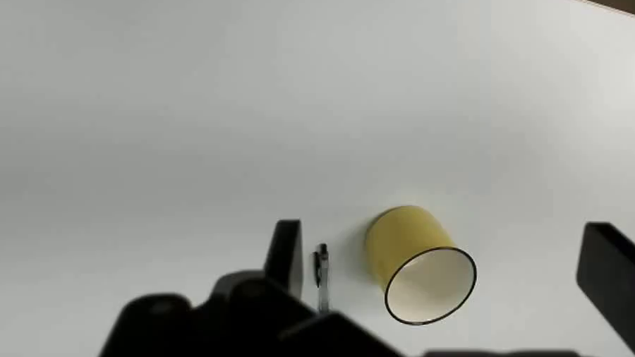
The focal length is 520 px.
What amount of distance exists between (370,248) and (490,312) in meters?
0.24

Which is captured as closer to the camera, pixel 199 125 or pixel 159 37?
pixel 159 37

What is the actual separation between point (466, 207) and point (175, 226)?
1.009ft

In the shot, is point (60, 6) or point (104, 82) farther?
point (104, 82)

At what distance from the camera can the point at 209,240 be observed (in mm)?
512

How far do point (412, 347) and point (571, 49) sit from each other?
40.5cm

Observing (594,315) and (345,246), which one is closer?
(345,246)

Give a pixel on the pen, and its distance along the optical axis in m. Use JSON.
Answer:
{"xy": [324, 277], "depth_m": 0.562}

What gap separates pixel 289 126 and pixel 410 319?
0.23m

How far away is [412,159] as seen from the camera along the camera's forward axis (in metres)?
0.52

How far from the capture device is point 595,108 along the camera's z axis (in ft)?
1.78

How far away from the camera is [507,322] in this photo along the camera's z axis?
683 mm

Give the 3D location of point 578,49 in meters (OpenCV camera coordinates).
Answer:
(0.260, -0.128, 0.501)

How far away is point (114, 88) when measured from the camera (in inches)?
16.57

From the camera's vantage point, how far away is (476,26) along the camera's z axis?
0.46 meters

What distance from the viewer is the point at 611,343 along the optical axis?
766 millimetres

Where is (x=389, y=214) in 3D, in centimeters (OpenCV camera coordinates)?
(7.7, 3.8, 54.3)

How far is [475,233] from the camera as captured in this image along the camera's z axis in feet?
1.94
